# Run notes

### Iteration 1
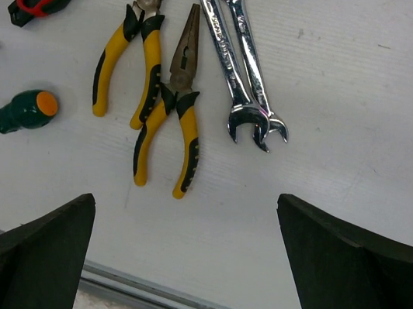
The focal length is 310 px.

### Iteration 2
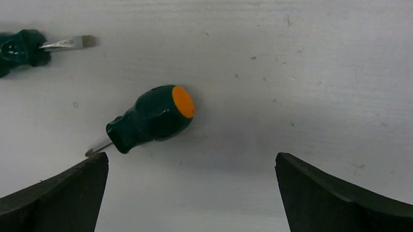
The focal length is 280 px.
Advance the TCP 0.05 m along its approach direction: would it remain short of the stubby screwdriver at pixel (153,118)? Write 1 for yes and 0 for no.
0

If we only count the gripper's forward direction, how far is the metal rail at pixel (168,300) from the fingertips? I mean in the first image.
0.018 m

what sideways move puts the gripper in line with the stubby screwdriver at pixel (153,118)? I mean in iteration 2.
0.022 m left

